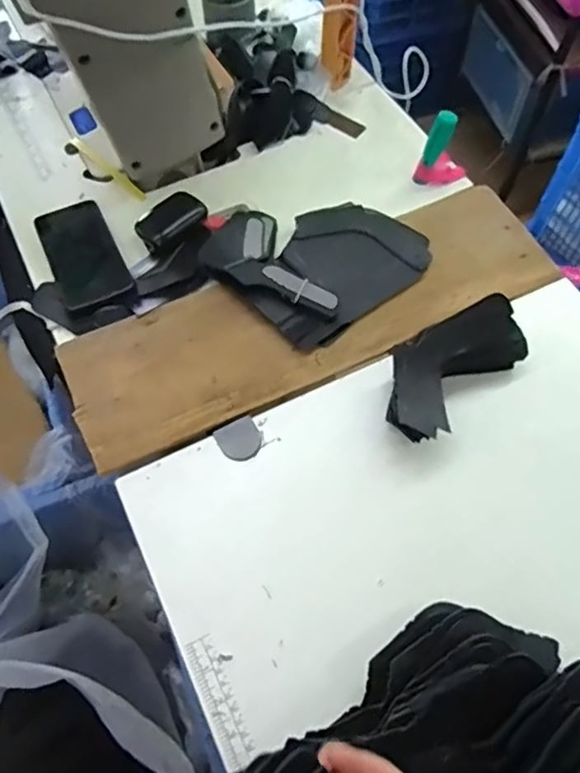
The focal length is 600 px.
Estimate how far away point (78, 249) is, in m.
0.699
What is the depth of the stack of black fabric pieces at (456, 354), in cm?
59.2
